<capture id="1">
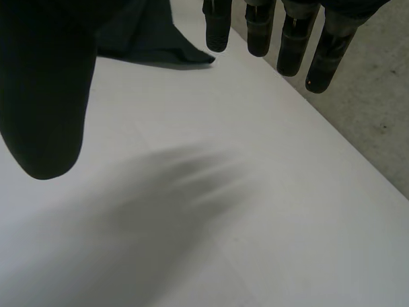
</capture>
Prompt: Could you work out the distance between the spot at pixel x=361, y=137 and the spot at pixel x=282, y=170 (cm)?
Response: 37.6

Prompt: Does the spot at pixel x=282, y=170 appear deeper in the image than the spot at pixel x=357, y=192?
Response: no

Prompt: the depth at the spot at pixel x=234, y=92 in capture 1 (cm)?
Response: 45.8

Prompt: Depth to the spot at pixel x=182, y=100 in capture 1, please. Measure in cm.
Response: 35.1

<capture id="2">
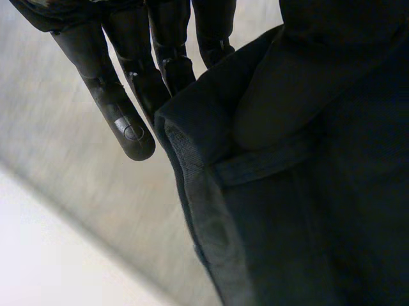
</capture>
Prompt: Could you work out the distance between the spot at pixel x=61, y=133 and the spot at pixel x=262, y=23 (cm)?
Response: 60.9

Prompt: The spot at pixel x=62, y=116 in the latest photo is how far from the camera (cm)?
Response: 67.3

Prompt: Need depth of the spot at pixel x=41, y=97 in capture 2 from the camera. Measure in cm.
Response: 67.8

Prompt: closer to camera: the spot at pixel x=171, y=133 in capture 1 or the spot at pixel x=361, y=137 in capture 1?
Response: spot at pixel x=171, y=133 in capture 1

